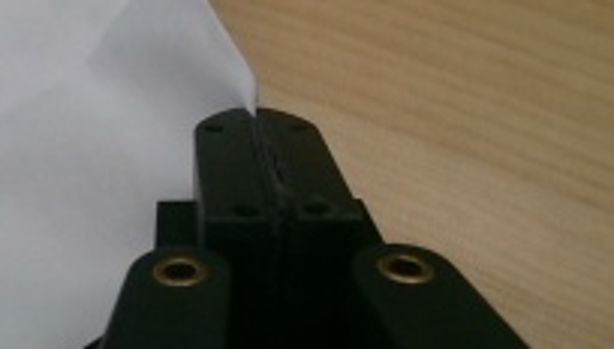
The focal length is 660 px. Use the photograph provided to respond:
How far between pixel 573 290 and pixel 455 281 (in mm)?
80

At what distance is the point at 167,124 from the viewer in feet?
0.489

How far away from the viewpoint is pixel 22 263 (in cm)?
13.0

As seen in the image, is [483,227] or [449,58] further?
[449,58]

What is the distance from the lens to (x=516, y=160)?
160mm

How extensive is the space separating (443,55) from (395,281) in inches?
4.23

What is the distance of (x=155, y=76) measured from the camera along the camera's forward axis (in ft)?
0.507

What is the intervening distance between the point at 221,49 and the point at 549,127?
8.0cm

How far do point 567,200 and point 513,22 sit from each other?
0.052 metres

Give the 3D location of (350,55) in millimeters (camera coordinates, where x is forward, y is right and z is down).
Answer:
(168, 10, -30)

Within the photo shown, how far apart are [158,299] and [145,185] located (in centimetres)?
7.7

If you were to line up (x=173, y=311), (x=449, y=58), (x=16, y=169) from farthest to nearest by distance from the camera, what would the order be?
(x=449, y=58), (x=16, y=169), (x=173, y=311)

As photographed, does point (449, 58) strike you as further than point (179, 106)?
Yes

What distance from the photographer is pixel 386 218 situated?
14.8cm

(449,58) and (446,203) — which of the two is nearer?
(446,203)

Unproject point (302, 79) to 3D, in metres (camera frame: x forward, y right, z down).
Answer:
(0.163, -0.002, -0.023)

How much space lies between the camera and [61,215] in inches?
5.36

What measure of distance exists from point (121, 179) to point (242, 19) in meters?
0.056

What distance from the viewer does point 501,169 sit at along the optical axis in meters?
0.158

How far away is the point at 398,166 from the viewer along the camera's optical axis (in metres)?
0.155

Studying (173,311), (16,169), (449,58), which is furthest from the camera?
(449,58)

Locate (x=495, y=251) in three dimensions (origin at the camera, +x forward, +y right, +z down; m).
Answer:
(0.148, 0.038, 0.016)

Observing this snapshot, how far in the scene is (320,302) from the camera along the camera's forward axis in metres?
0.085
